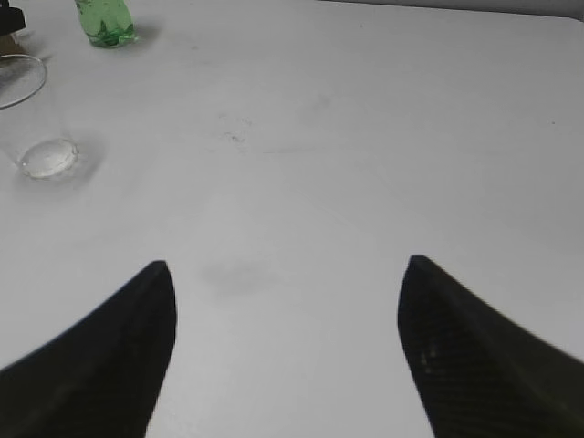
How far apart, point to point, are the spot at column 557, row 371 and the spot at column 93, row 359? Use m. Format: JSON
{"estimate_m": 0.074}
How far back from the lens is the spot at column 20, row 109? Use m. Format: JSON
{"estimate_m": 0.370}
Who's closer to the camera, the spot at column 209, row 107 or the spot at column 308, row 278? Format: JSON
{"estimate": "spot at column 308, row 278"}
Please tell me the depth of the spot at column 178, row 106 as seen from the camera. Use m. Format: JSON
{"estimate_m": 0.496}
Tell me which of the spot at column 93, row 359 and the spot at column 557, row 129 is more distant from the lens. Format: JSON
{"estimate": "spot at column 557, row 129"}
